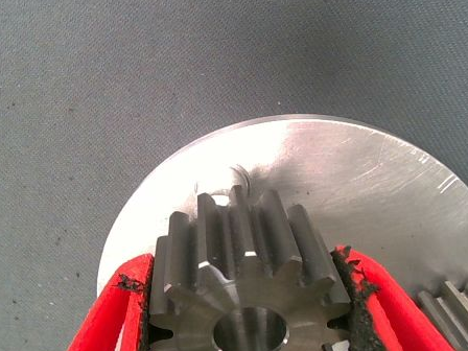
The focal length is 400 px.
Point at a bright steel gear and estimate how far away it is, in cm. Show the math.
Location: (249, 293)
Endpoints: (151, 291), (345, 291)
Span in pixels = 345 − 151 = 194 px
Real span ≈ 3.9 cm
Distance from the camera = focal length × real span ÷ span in pixels = 400 × 3.9 ÷ 194 = 8.0 cm
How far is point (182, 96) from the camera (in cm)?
13.0
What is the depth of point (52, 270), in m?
0.154
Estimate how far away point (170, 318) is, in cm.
7.9
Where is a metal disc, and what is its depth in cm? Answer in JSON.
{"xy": [376, 194], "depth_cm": 12.3}
